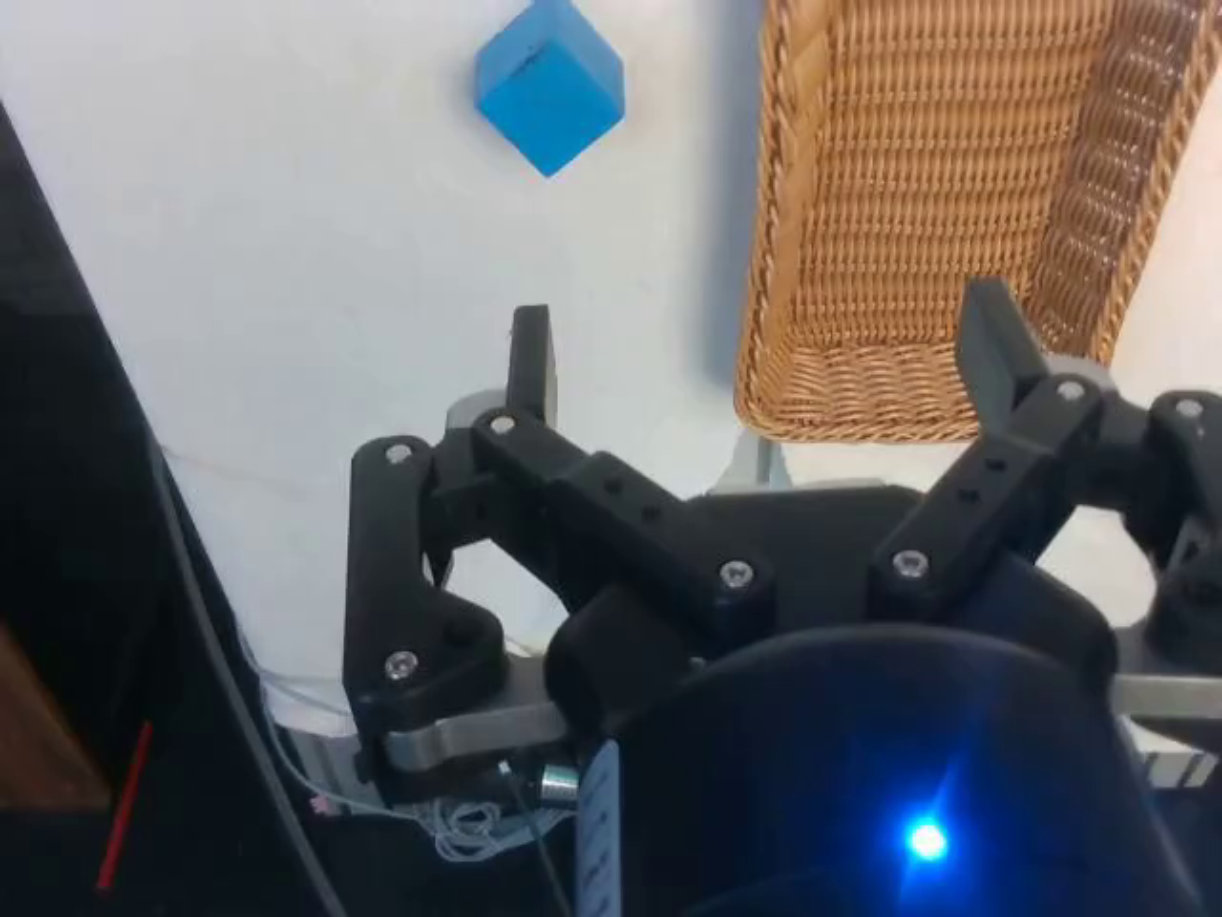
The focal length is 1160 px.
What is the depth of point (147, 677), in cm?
178.1
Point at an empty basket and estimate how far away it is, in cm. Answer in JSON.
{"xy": [953, 191], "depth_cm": 59.2}
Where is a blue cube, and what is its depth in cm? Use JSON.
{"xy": [548, 85], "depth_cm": 50.6}
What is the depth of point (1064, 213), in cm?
59.8
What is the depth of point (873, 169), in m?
0.582
